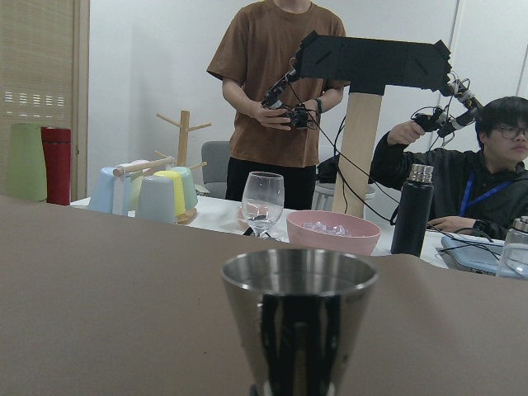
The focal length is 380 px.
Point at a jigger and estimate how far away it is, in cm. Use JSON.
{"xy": [298, 300], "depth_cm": 10.6}
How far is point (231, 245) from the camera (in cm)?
57.4
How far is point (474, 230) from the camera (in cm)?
123.0
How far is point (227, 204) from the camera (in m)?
1.286
